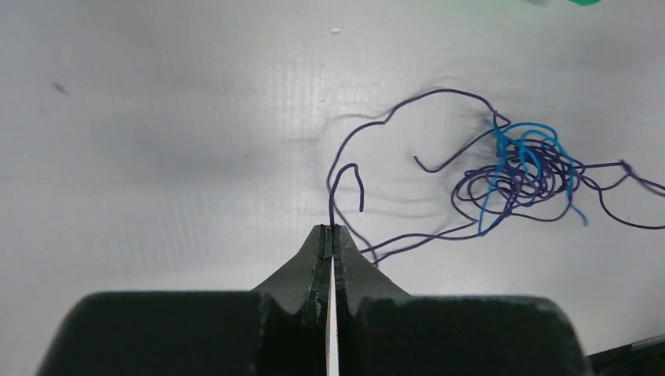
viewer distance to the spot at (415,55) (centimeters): 20.3
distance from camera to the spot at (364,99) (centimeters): 20.3
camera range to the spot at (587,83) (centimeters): 25.0
